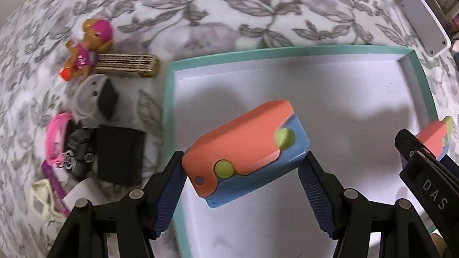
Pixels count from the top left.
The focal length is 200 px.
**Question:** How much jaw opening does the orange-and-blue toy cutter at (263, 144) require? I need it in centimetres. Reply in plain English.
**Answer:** 3.9 centimeters, roughly.

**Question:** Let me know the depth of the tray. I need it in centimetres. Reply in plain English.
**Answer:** About 14.1 centimeters from the camera.

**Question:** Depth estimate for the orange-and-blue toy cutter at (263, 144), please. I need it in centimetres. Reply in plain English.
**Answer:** Approximately 9.9 centimeters.

